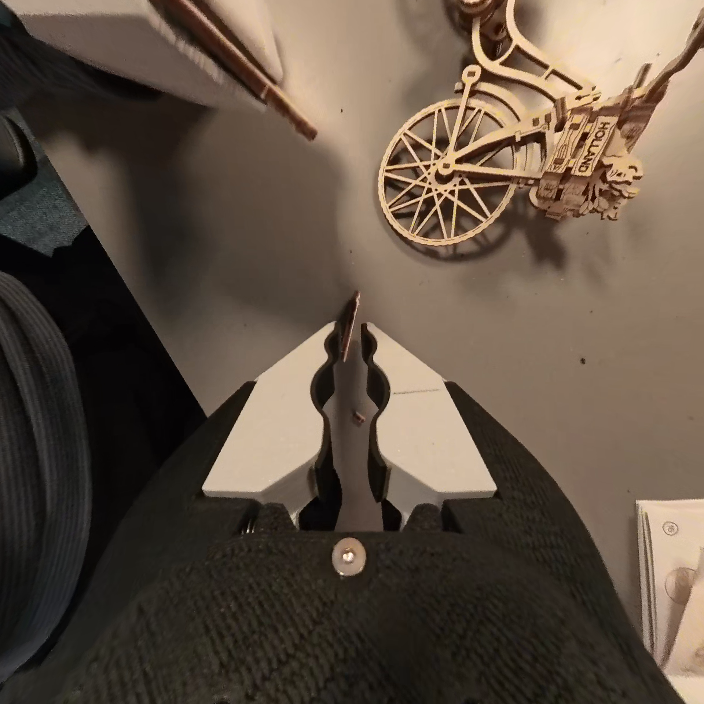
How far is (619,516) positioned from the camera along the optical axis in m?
0.152

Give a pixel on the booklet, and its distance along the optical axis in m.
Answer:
[670, 571], 0.142 m

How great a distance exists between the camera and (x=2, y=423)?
0.612ft

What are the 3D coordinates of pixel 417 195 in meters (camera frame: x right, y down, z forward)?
(0.035, -0.083, 0.157)

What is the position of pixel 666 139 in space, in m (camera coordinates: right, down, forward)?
(0.155, -0.105, 0.145)

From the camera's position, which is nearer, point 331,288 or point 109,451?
point 331,288

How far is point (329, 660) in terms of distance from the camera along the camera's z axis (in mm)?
40

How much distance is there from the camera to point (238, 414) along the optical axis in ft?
0.276

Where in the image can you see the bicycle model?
(495, 152)

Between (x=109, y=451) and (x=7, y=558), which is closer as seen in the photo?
(x=7, y=558)

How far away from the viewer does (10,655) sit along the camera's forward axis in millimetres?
197

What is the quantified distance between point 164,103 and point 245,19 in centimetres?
15.2

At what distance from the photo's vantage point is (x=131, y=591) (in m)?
0.049

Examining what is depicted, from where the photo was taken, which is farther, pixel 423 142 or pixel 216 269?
pixel 216 269

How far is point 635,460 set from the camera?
15.0cm

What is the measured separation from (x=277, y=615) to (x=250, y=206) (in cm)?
17.7

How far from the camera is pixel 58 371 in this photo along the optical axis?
220mm

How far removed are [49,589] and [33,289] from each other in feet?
0.766

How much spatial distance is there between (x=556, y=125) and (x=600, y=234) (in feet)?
0.191
